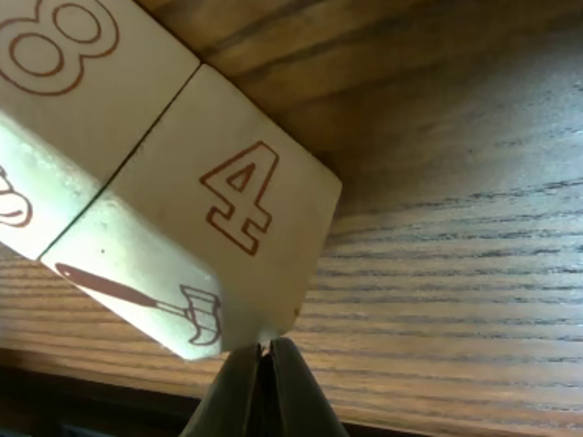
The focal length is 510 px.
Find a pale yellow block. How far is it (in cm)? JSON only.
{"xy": [193, 245], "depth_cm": 6.9}
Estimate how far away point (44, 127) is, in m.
0.062
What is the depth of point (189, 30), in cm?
7.5
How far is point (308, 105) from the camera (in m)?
0.077
